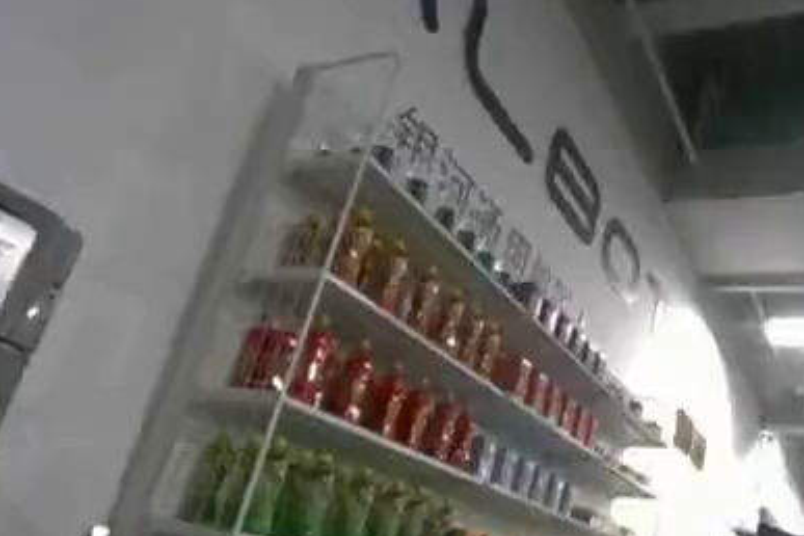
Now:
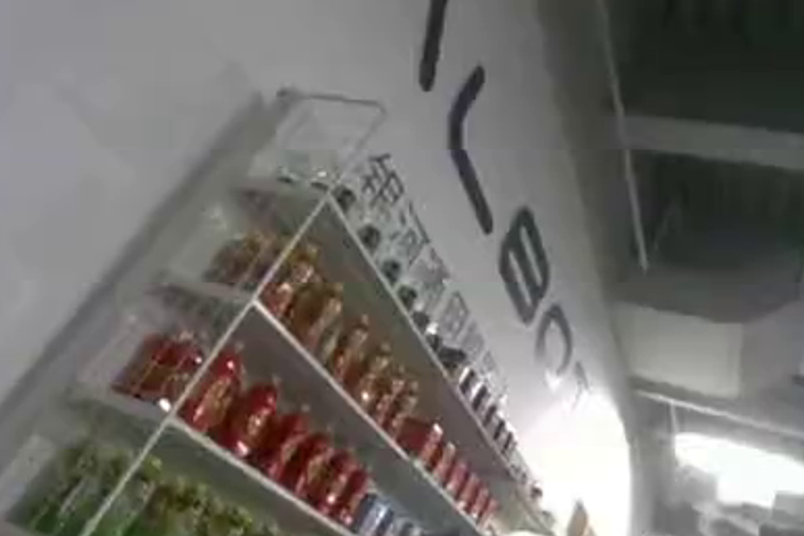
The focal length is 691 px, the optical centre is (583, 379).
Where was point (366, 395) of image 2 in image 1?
[452, 343]
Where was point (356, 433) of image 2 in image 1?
[451, 380]
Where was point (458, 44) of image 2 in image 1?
out of view
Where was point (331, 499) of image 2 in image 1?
[444, 447]
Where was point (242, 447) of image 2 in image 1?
[353, 414]
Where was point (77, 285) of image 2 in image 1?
[172, 299]
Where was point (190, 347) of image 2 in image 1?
[283, 332]
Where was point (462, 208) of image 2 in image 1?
[498, 144]
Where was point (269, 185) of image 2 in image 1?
[311, 162]
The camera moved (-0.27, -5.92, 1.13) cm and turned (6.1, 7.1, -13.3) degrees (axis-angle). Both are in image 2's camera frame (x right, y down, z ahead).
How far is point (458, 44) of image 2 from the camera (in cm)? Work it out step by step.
Match in image 1: out of view, so can't triangulate
Depth ≈ 263.1 cm
